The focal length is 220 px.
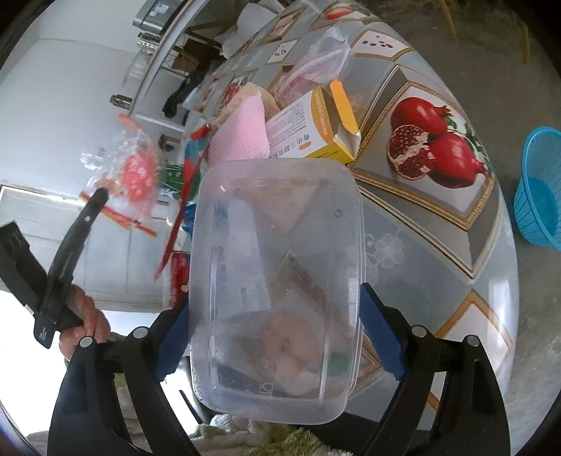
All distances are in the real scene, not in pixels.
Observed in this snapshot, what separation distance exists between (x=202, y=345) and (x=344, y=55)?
0.801 ft

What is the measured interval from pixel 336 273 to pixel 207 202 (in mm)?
76

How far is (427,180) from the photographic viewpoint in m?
0.113

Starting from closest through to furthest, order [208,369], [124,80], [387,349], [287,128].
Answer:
1. [387,349]
2. [208,369]
3. [287,128]
4. [124,80]

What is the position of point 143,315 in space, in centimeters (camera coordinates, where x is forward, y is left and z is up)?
(133.6, 103.5, -64.3)

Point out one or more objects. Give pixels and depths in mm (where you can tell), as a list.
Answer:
- yellow-and-white box (312,123): 158 mm
- blue basket (540,189)
- crumpled clear wrapper (316,60)
- clear plastic container (277,281)
- patterned table (438,210): 106 mm
- pink cloth (242,137): 174 mm

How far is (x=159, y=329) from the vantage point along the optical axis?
72 mm

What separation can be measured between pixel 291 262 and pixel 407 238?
7.9 cm

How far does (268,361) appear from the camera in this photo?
0.092 m

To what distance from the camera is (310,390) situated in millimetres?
84

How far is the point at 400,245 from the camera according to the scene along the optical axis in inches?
4.86

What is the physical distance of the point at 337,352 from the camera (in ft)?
0.286

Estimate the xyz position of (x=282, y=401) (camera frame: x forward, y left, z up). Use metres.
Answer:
(0.084, -0.002, -0.085)

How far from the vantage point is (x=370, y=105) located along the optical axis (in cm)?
15.1

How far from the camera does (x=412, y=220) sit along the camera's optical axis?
119 millimetres

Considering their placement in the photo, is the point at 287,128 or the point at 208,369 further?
the point at 287,128

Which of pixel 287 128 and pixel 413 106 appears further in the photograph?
pixel 287 128

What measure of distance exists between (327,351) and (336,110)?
0.161m
